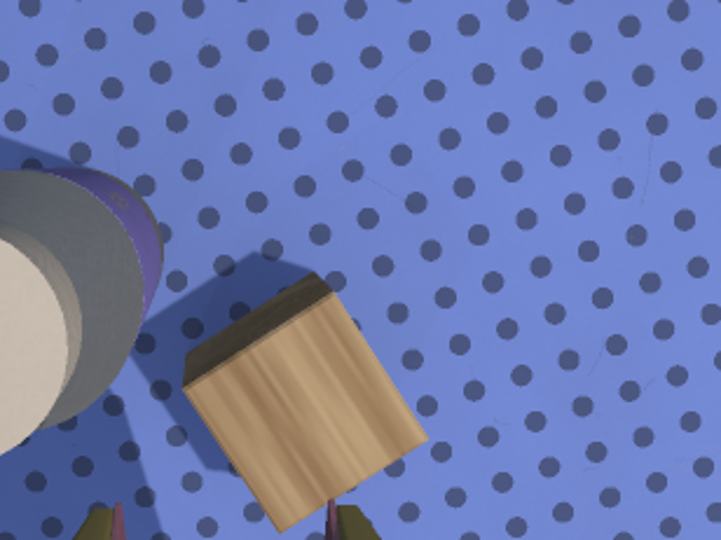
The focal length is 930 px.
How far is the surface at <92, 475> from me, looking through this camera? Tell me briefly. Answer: The surface at <92, 475> is at a depth of 22.5 cm.
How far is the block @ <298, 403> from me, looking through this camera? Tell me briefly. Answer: The block @ <298, 403> is at a depth of 19.3 cm.
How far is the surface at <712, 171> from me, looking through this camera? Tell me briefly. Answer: The surface at <712, 171> is at a depth of 24.0 cm.
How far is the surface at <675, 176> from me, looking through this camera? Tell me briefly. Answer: The surface at <675, 176> is at a depth of 23.9 cm.
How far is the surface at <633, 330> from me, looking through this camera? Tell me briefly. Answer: The surface at <633, 330> is at a depth of 24.2 cm.
